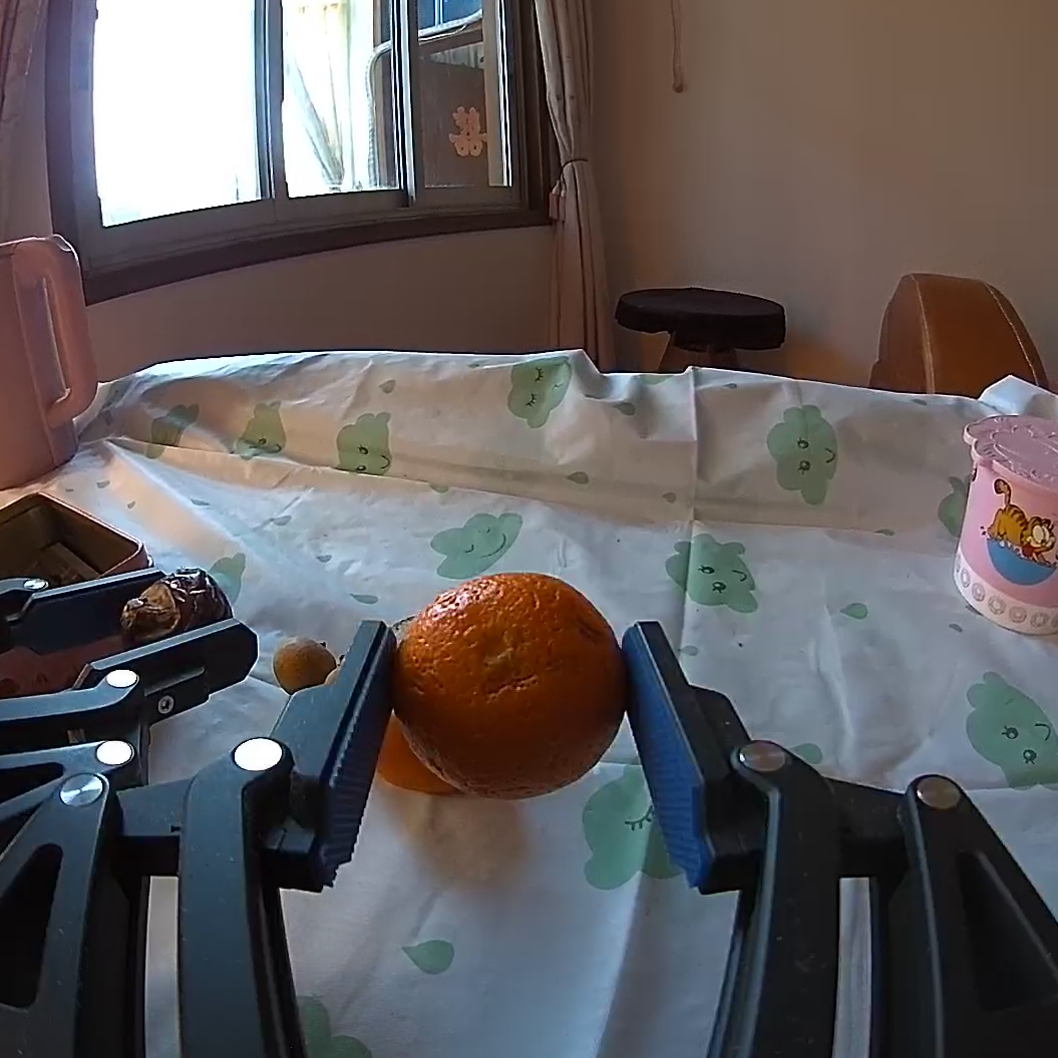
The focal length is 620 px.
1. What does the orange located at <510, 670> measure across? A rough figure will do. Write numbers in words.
Forty-two millimetres
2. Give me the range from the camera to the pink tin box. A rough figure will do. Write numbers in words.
Two hundred six millimetres
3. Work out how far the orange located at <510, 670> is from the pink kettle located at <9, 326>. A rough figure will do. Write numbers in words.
Five hundred thirty-six millimetres
